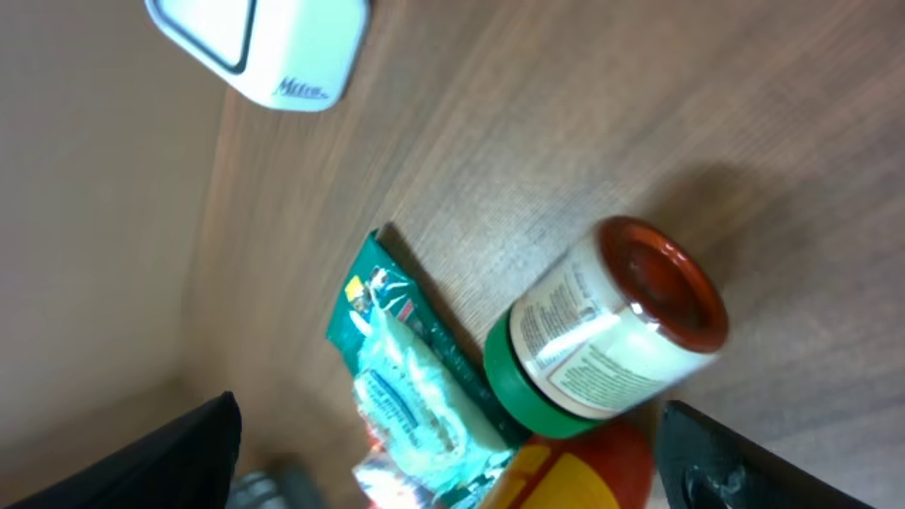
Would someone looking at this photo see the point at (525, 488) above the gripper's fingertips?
No.
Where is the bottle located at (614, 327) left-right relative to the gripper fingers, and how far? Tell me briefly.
Roughly 57 mm to the right.
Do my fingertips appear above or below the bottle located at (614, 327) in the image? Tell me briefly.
The fingertips appear below the bottle located at (614, 327) in the image.
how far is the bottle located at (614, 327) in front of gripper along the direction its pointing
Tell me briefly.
Close to 62 mm.
